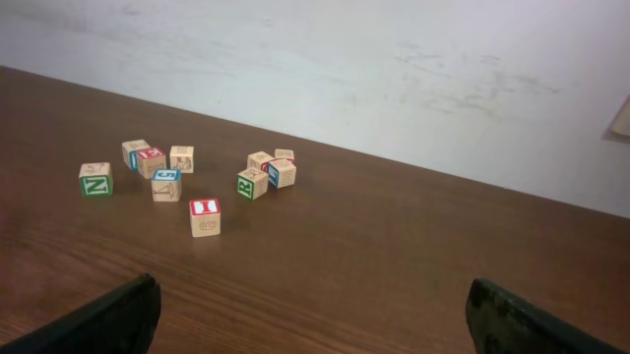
Q: Distance the end effector must still advance to come level with the lone red cube? Tell me briefly.
A: The lone red cube: 220 mm.
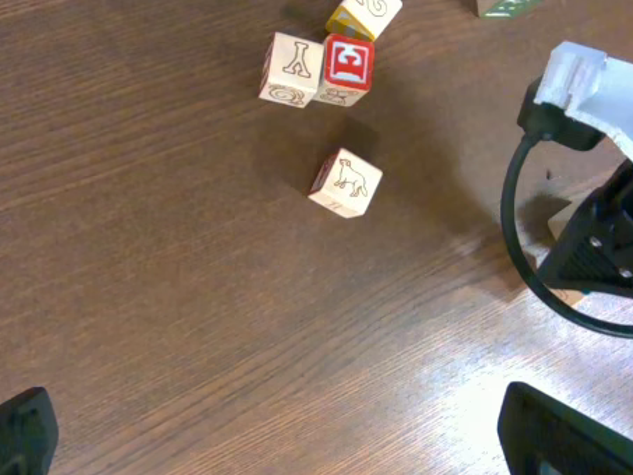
Q: Distance the end effector must still advance to come level with the lone cube? Tell me briefly.
A: The lone cube: 188 mm.
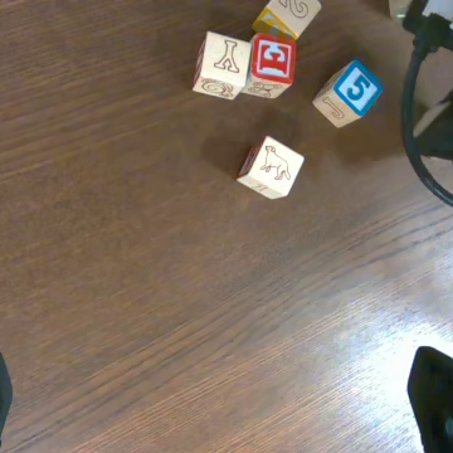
Q: Distance the end effector must still advance to come level with the animal block at pixel (271, 166)? Tell me briefly.
A: The animal block at pixel (271, 166): 188 mm.
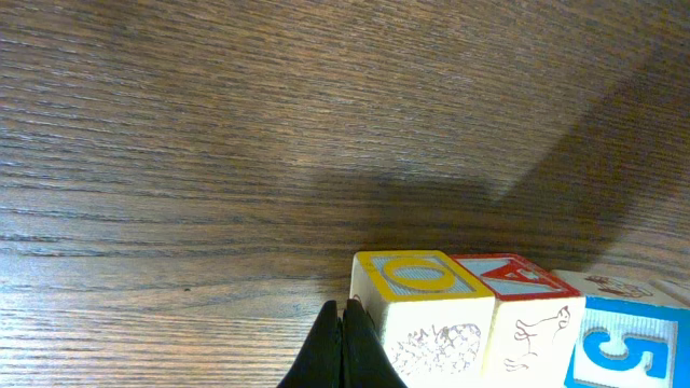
Q: Distance the end effector must still advance to come level with the red-marked cube at pixel (507, 282)? Tell me briefly.
A: The red-marked cube at pixel (507, 282): 6 mm.
